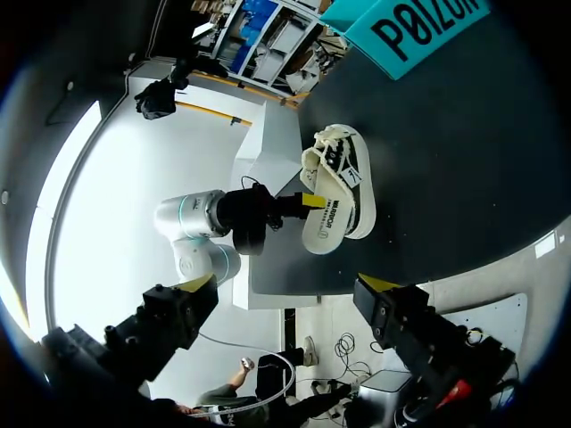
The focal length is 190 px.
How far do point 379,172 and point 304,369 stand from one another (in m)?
1.76

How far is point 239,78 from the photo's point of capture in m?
1.84

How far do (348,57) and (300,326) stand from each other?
6.239 feet

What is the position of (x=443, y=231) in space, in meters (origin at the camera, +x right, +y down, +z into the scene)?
(0.208, 0.025, 0.186)

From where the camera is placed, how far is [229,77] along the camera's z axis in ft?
5.98

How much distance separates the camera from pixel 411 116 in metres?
0.25

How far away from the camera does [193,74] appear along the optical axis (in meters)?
1.44

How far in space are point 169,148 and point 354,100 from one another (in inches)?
69.06

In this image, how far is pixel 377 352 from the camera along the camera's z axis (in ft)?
2.63

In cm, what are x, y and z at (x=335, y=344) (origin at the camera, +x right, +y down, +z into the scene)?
(35.0, 97.7, 111.6)

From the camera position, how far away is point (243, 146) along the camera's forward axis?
809 mm

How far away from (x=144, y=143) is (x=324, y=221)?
1.96m

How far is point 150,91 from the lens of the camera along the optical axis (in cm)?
97.1

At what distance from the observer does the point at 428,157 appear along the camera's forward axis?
0.718 ft

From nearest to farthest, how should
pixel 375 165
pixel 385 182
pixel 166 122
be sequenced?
pixel 385 182 → pixel 375 165 → pixel 166 122

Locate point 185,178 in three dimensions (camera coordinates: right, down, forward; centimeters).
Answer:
(-93.7, -31.2, 152.1)

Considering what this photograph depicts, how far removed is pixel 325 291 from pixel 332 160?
262 mm

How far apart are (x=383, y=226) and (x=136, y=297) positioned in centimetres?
169.3

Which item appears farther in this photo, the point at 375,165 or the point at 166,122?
the point at 166,122

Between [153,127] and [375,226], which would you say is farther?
[153,127]

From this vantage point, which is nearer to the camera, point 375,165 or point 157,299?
point 157,299

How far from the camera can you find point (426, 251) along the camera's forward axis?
8.10 inches

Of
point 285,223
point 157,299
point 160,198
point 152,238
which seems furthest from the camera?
point 160,198
